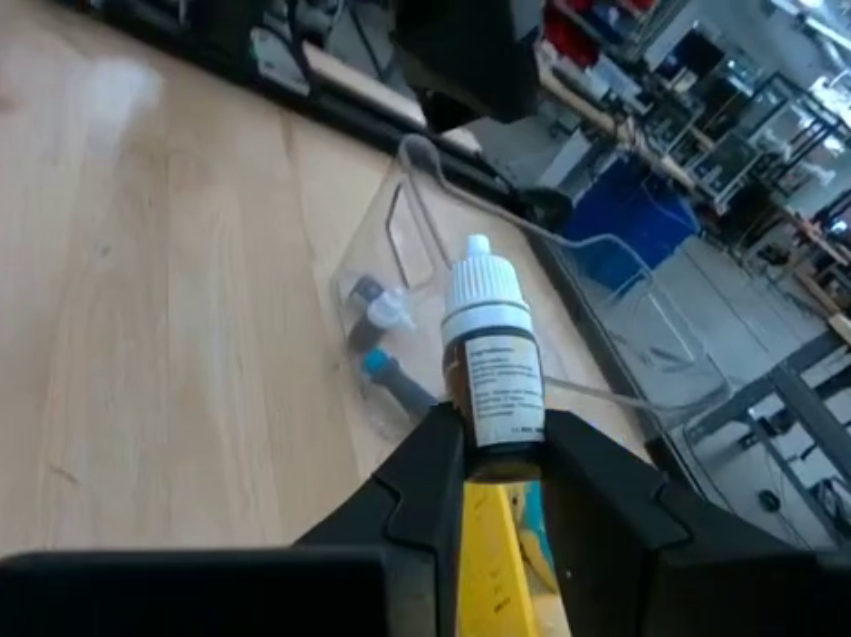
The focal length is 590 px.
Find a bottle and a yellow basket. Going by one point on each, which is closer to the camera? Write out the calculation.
Bottle: pixel (493, 368), depth ≈ 9.7 cm
Yellow basket: pixel (497, 612), depth ≈ 24.9 cm
Compare the depths: 9.7 < 24.9
Closer to the camera: bottle
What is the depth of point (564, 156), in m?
3.324
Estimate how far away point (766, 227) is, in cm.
494.8
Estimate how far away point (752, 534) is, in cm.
6.1
